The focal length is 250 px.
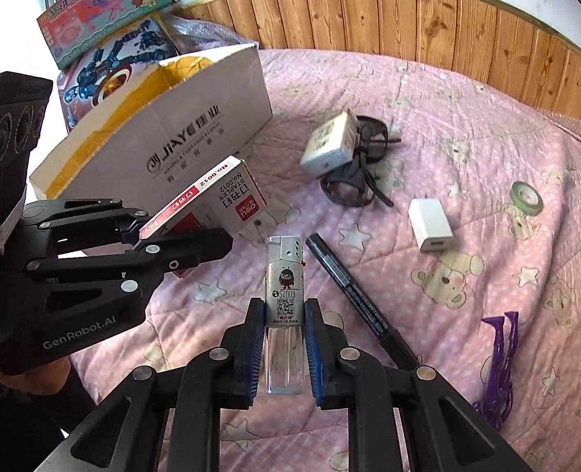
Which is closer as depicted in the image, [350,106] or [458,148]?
[458,148]

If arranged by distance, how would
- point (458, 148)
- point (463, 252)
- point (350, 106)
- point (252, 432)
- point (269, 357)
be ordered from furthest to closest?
1. point (350, 106)
2. point (458, 148)
3. point (463, 252)
4. point (252, 432)
5. point (269, 357)

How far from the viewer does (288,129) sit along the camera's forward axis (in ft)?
1.076

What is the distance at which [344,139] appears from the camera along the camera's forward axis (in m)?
0.228

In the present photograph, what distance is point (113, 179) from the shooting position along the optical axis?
0.173 m

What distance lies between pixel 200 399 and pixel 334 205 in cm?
20.9

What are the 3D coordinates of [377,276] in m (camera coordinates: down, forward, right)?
(0.033, 0.194, 0.070)

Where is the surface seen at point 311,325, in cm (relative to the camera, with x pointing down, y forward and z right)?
(3.5, 9.6, 0.8)

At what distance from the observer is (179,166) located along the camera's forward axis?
0.236 metres

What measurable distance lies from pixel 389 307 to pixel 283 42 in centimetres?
74.6

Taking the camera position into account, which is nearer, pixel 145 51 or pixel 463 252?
pixel 463 252

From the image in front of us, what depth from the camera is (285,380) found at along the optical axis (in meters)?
0.104

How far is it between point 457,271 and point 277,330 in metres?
0.164

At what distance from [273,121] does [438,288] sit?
12.07 inches

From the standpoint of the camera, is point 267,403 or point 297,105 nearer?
point 267,403

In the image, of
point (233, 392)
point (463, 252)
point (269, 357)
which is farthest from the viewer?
point (463, 252)

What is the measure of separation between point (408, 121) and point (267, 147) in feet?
0.668

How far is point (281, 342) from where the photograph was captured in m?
0.110

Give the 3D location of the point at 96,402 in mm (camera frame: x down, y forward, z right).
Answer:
(146, 135, -170)

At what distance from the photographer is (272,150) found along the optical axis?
30.3 cm

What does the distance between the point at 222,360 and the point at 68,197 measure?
0.179 m

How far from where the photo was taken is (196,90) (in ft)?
0.697

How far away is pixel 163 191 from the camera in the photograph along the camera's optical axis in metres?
0.229
